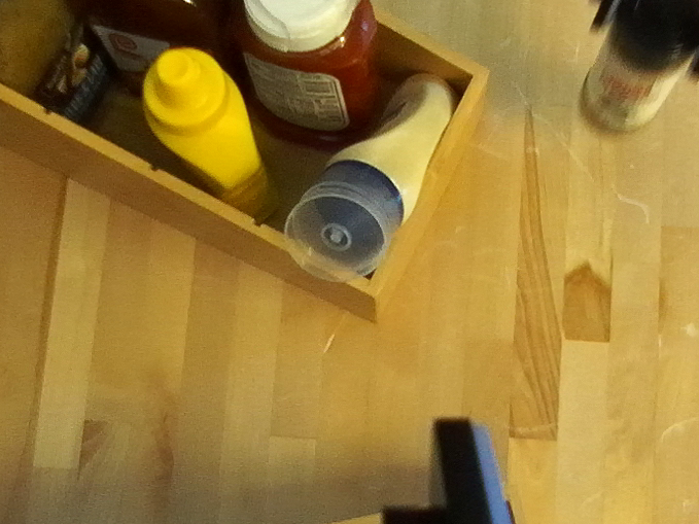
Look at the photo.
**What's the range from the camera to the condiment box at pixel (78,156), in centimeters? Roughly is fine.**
Its depth is about 62 centimeters.

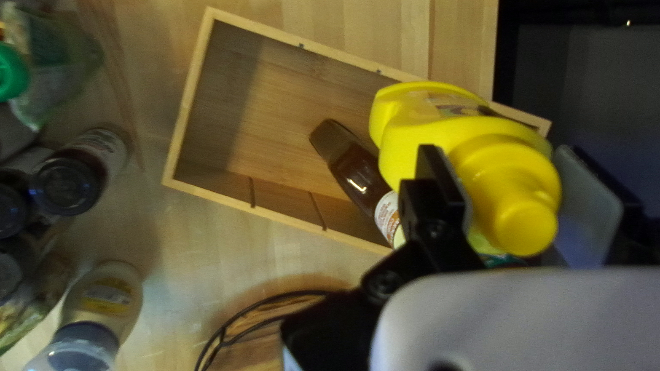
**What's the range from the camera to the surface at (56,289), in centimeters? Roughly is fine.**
Its depth is about 37 centimeters.

